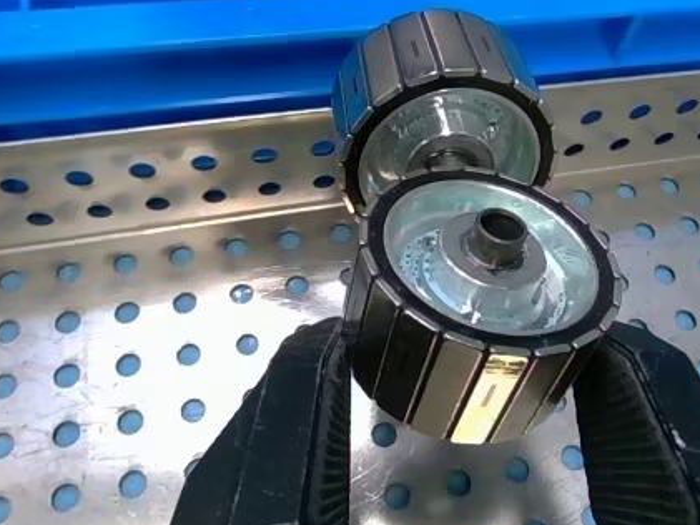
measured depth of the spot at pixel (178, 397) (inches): 6.3
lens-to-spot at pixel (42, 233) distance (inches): 6.8
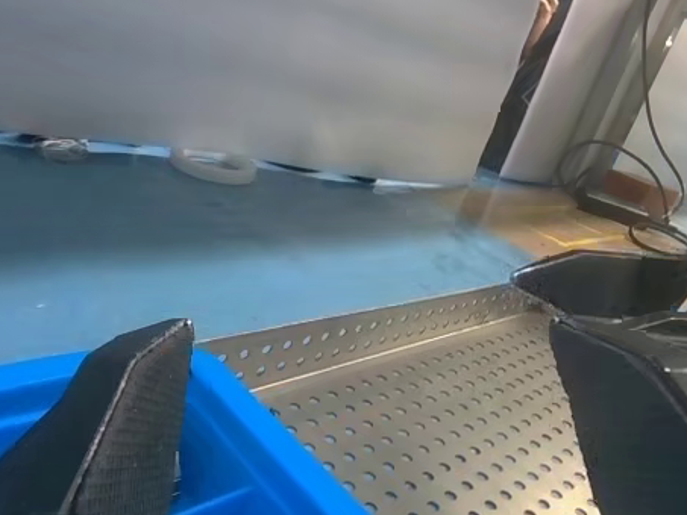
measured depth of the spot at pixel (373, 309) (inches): 15.1
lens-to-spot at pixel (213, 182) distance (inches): 23.9
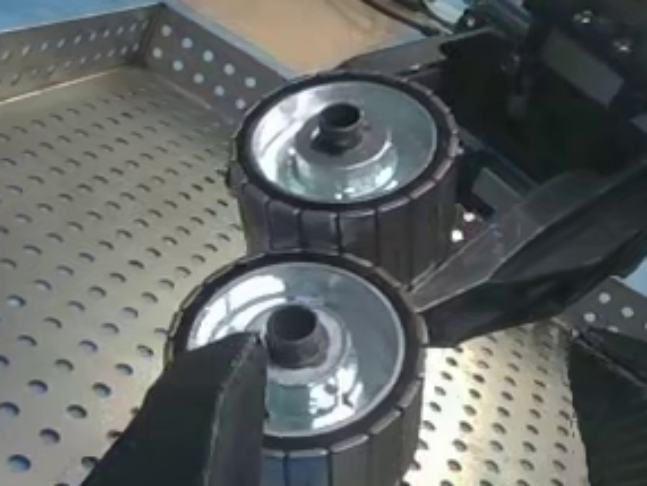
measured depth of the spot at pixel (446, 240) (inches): 6.0
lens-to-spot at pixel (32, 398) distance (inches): 10.3
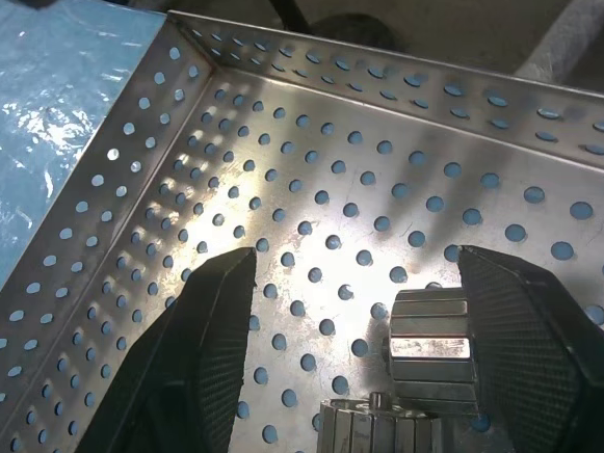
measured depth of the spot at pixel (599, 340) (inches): 2.4
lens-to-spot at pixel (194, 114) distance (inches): 8.9
